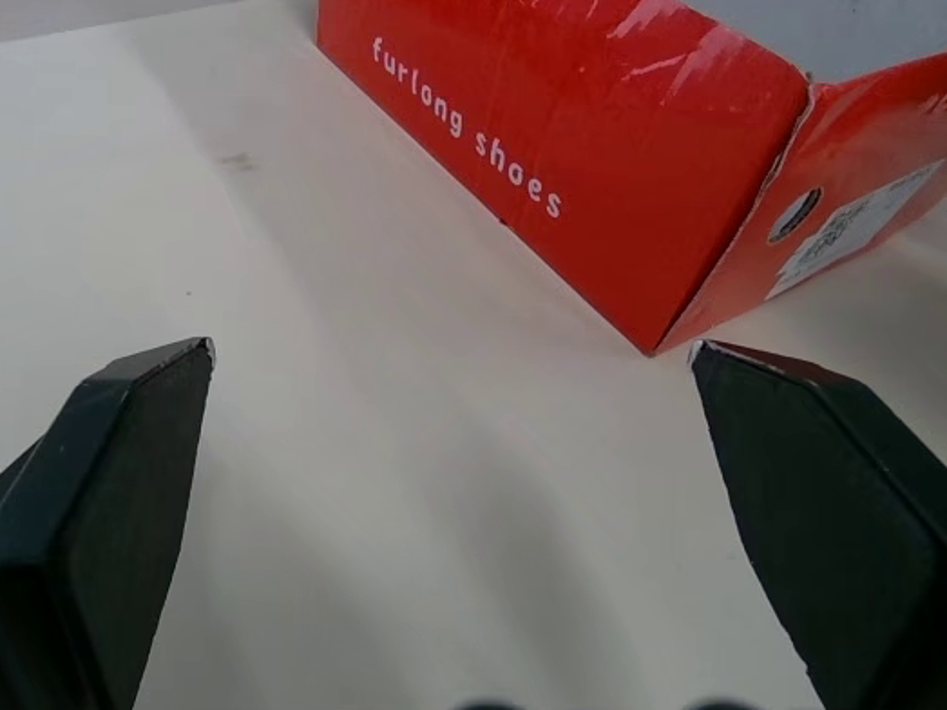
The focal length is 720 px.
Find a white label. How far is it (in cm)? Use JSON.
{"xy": [855, 229], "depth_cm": 21.0}
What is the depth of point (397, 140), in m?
0.24
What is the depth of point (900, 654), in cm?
6.3
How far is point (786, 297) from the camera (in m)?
0.21
